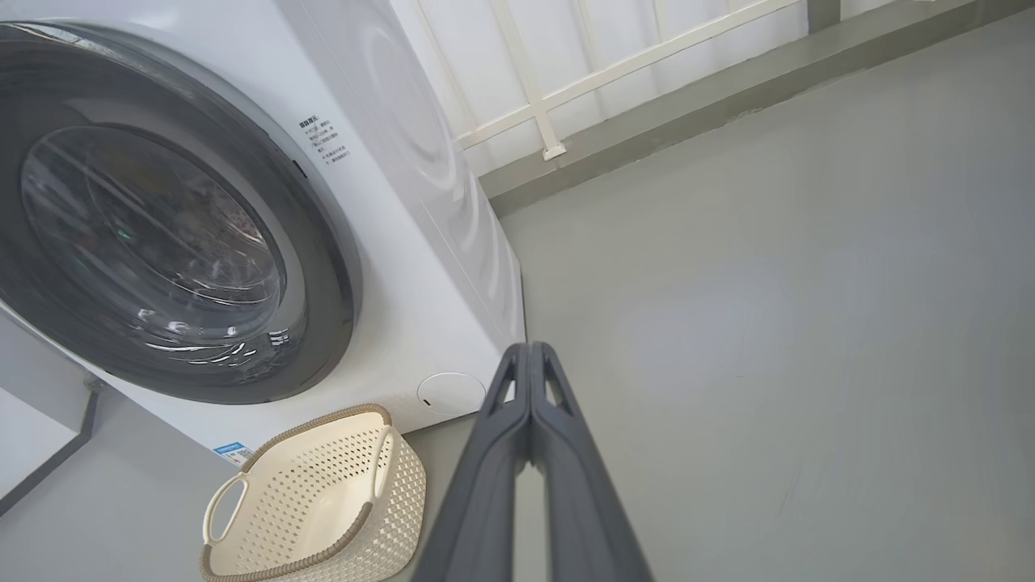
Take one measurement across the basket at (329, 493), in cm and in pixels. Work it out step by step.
Physical span: about 31.6 cm
Edges: (215, 493), (424, 493)
Span in pixels = 424 - 215 = 209 px
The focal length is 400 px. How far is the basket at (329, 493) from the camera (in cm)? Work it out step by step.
Distance = focal length * physical span / span in pixels = 400 * 31.6 / 209 = 60.5 cm
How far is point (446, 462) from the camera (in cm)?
62.5
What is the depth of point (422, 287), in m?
0.508
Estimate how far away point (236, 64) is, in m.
0.358
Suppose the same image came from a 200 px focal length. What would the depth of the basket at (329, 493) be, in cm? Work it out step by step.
Distance = focal length * physical span / span in pixels = 200 * 31.6 / 209 = 30.2 cm
